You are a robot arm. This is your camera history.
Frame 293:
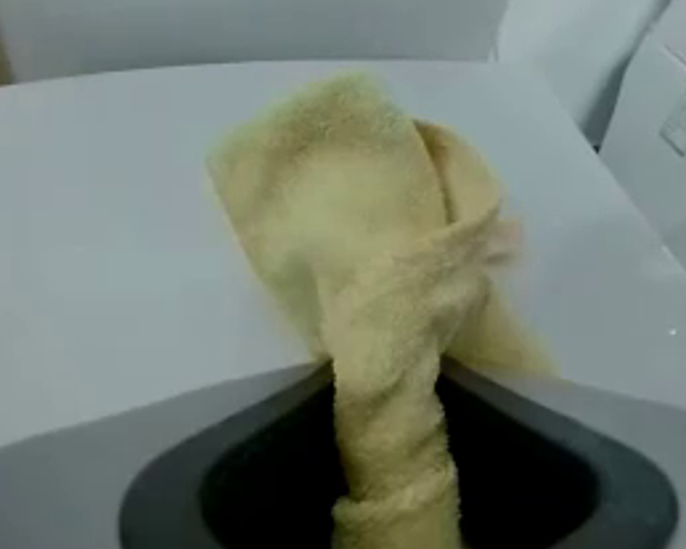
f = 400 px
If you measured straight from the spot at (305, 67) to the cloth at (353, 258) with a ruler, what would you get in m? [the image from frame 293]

0.154

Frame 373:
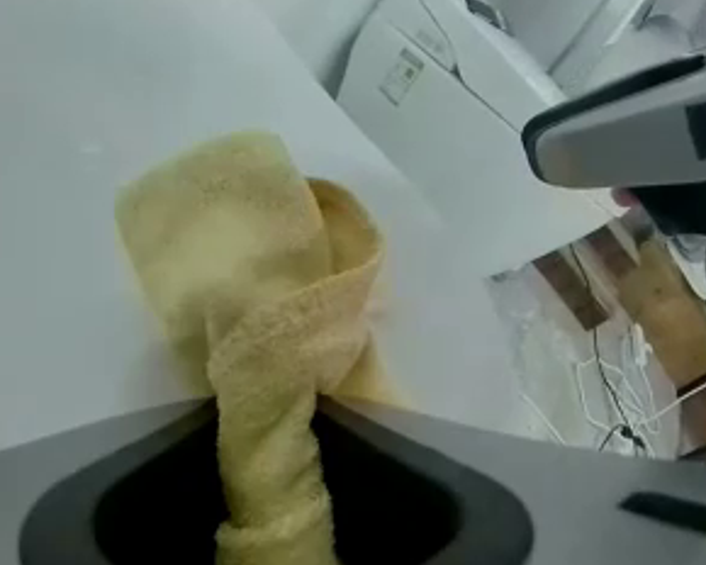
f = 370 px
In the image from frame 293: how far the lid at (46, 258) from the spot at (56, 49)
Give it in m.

0.151

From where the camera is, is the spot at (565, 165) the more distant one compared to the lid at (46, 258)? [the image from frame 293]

yes

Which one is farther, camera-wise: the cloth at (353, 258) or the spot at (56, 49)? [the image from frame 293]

spot at (56, 49)

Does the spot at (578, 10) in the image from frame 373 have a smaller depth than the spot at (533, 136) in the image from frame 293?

no

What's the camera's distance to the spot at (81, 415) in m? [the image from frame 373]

0.101

